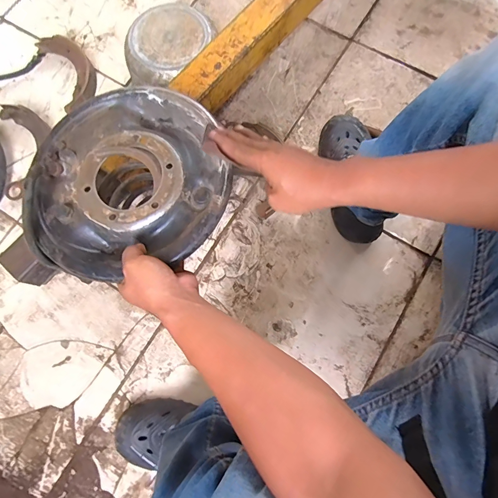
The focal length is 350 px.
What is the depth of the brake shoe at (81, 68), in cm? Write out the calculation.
Edges: (55, 35), (85, 101)
Real size parallel to the image plane ≈ 17.5 cm
Size in pixels = √((85 - 55)² + (101 - 35)²) = 72 px
Distance from the camera = focal length · real size / size in pixels = 350 · 17.5 / 72 = 85.1 cm
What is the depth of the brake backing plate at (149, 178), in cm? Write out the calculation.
Edges: (24, 184), (232, 184)
Real size parallel to the image plane ≈ 27.0 cm
Size in pixels = 232 - 24 = 208 px
Distance from the camera = focal length · real size / size in pixels = 350 · 27.0 / 208 = 45.4 cm
